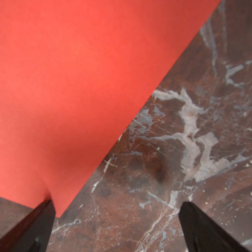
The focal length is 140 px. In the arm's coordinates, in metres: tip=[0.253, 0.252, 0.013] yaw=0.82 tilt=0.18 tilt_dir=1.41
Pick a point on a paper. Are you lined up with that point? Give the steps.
Paper: pixel (41, 87)
Spot straight below the gripper: (115, 198)
Gap right in the image ≈ -0.037 m
Gap up in the image ≈ 0.073 m
Image right, in the arm's axes = (cos(yaw), sin(yaw)) = (cos(0.82), sin(0.82)) = (0.682, 0.731)
Image up, in the arm's axes = (-sin(yaw), cos(yaw)) = (-0.731, 0.682)
Move = gap right × image right + gap up × image up = -0.037 × (0.682, 0.731) + 0.073 × (-0.731, 0.682) = (-0.079, 0.023) m
Target = tip + move = (0.253, 0.252) + (-0.079, 0.023) = (0.174, 0.275) m
Distance to move = √((-0.079)² + 0.023²) = 0.082 m
Lined up (within 0.02 m)? 0.082 ≥ 0.02, so no
